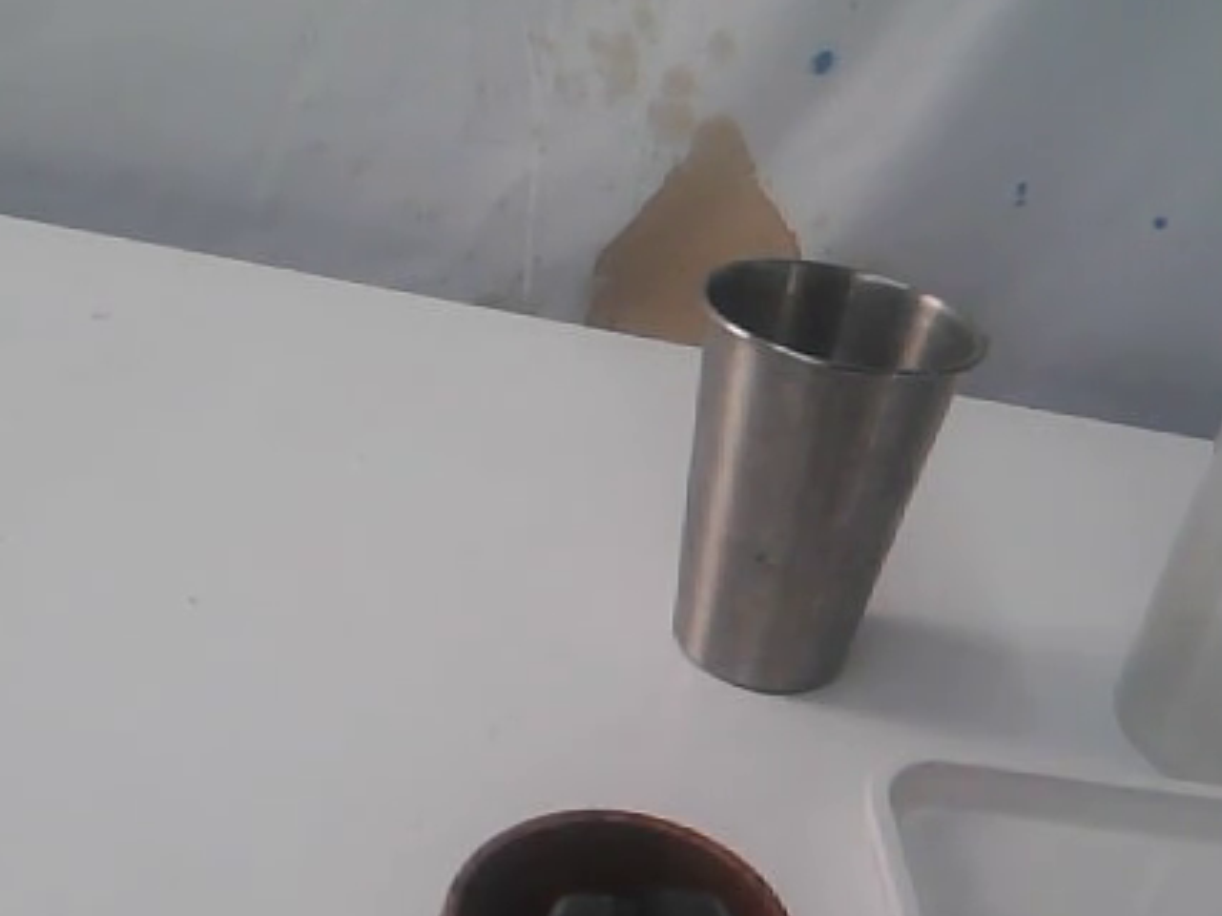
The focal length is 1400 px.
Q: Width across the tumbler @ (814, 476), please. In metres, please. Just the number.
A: 0.070
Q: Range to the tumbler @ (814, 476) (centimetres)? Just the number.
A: 41.8
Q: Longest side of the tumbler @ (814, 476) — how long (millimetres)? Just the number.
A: 141
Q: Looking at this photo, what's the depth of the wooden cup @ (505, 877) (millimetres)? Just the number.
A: 280
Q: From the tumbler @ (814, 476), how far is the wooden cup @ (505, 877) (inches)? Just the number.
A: 7.3
